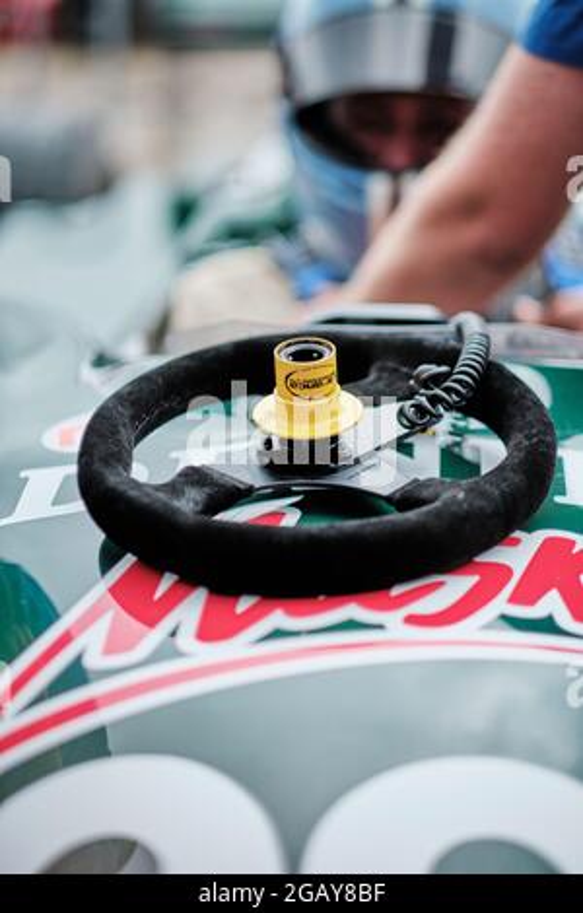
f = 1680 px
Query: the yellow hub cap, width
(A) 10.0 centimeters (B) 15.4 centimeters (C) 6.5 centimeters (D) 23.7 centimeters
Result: (C) 6.5 centimeters
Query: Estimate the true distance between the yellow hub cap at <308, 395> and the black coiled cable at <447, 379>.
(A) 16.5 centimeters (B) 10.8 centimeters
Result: (B) 10.8 centimeters
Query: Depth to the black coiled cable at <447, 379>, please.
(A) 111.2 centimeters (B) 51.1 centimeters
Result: (A) 111.2 centimeters
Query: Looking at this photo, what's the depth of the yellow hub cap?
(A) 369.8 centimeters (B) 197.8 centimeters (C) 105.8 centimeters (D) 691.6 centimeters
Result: (C) 105.8 centimeters
